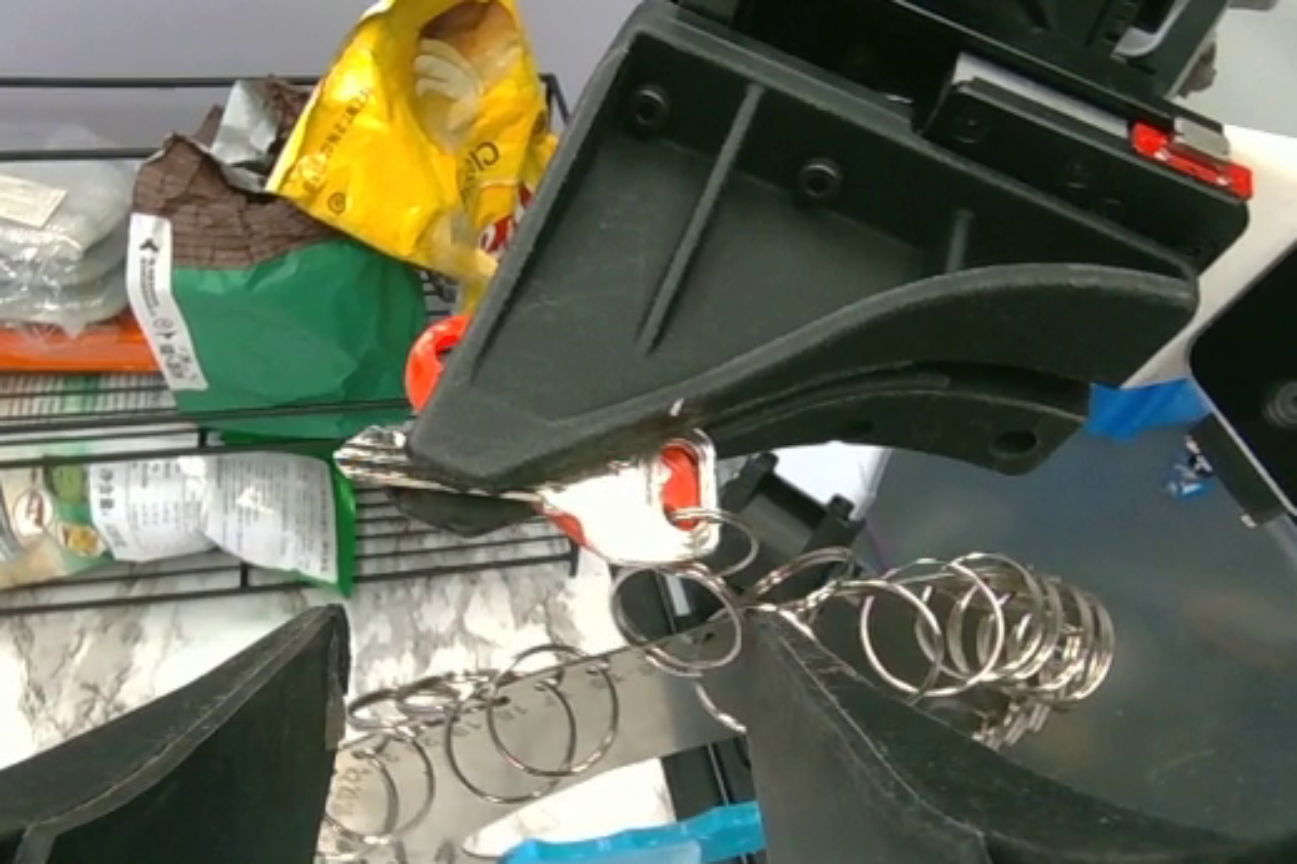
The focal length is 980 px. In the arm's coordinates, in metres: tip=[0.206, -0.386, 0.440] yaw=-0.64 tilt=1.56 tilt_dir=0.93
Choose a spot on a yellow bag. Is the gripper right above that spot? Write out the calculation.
Yellow bag: at (416, 151)
Spot straight below the gripper: (527, 762)
Gap right in the picture ≈ -0.058 m
Gap up in the picture ≈ 0.329 m
Picture right, in the arm's axes = (cos(yaw), sin(yaw)) = (cos(-0.64), sin(-0.64)) = (0.802, -0.597)
Picture up, in the arm's axes = (-sin(yaw), cos(yaw)) = (0.597, 0.802)
Move = gap right * picture right + gap up * picture up = -0.058 * (0.802, -0.597) + 0.329 * (0.597, 0.802) = (0.150, 0.298) m
Goal = tip + move = (0.206, -0.386) + (0.150, 0.298) = (0.356, -0.088) m
Distance to move = sqrt(0.150^2 + 0.298^2) = 0.334 m
Lined up (within 0.02 m)? 0.334 >= 0.02, so no
